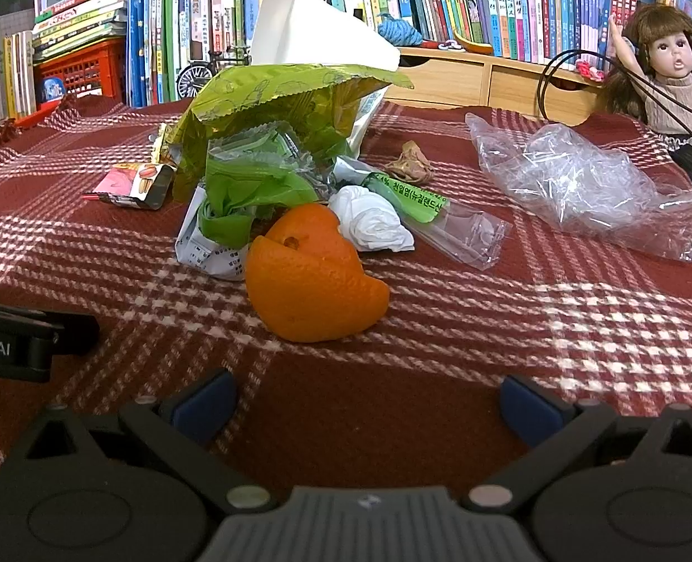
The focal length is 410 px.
**Camera-to-green wrapper at (253, 190) range? Roughly is fine.**
About 18 centimeters.

**Find the real distance, not the image one, between the green wrapper at (253, 190) and the spot at pixel (468, 473). Roughly is fine.**
About 14 centimeters.

**I'm wondering how far the doll at (671, 78) is from the white tissue wad at (370, 219). Roughly is fine.**
About 49 centimeters.

**Is the doll at (671, 78) in front of the orange peel at (310, 279), as seen from the camera? True or false?**
False.

**Which is nearer to us in this shot, the white tissue wad at (370, 219) or the spot at pixel (346, 384)?**
The spot at pixel (346, 384).

**Which one is closer to the lens, the spot at pixel (570, 192) or the spot at pixel (586, 68), in this image?**
The spot at pixel (570, 192).

**What depth would a depth sensor at the camera report for the green label at (414, 200)? Roughly is fine.**
About 23 centimeters.

**Along the viewing direction, how far away is the spot at pixel (468, 473)? Roughly is fine.**
About 12 centimeters.

